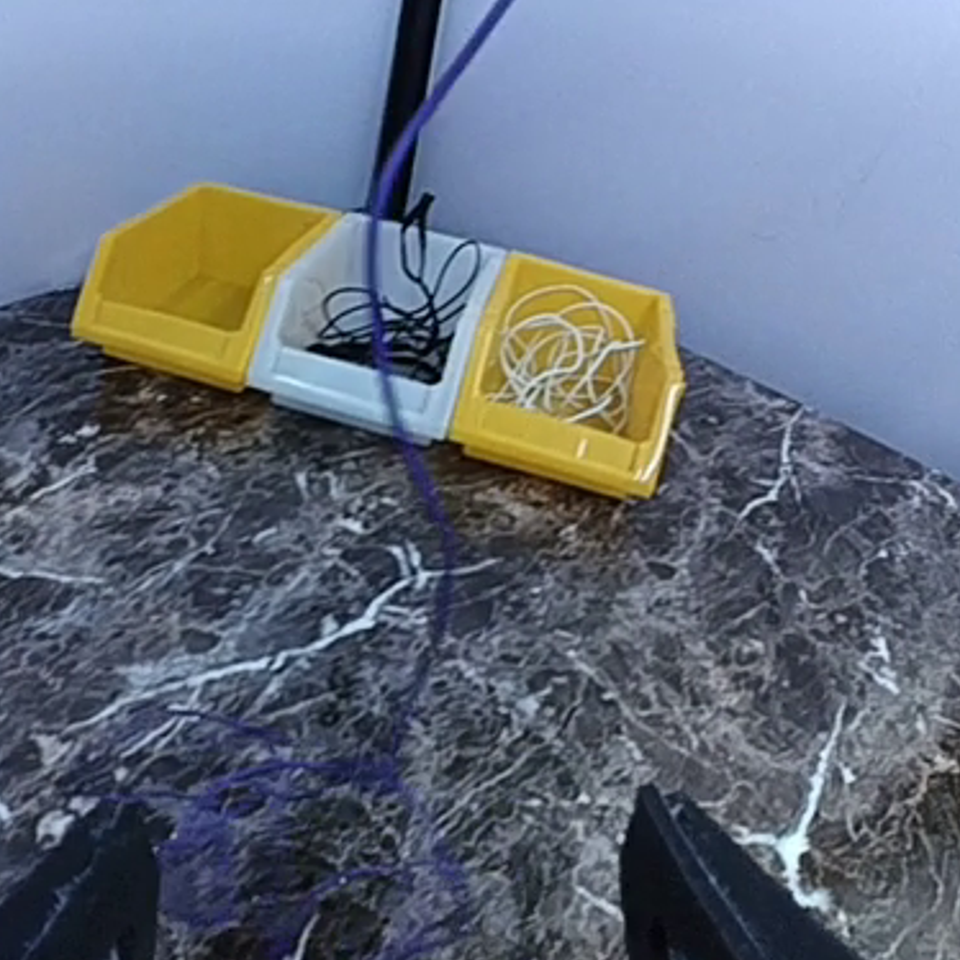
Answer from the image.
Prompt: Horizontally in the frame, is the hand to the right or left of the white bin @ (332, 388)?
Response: right

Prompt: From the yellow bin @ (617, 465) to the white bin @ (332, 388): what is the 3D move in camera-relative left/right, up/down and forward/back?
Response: left: 158 millimetres / up: 42 millimetres / forward: 35 millimetres

